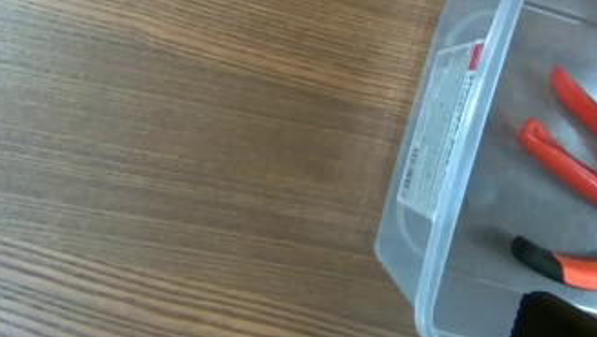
- For this image, determine the depth of the surface at (91, 328). In centimetres, please. Round it. Reply in plain English.
- The photo places the surface at (91, 328) at a depth of 32 cm.
- For this image, determine the depth of the surface at (530, 62). In centimetres, please. Round it. Reply in plain English.
- The photo places the surface at (530, 62) at a depth of 34 cm.
- For this image, determine the depth of the surface at (408, 257). In centimetres, please. Round it. Reply in plain English.
- The photo places the surface at (408, 257) at a depth of 32 cm.
- For this image, determine the depth of the surface at (82, 334). In centimetres, please. Round it. Reply in plain English.
- The photo places the surface at (82, 334) at a depth of 32 cm.
- For this image, determine the depth of the surface at (339, 17). In centimetres, please. Round it. Reply in plain English.
- The photo places the surface at (339, 17) at a depth of 32 cm.
- For this image, determine the depth of the surface at (435, 35). In centimetres, please. Round it. Reply in plain English.
- The photo places the surface at (435, 35) at a depth of 33 cm.
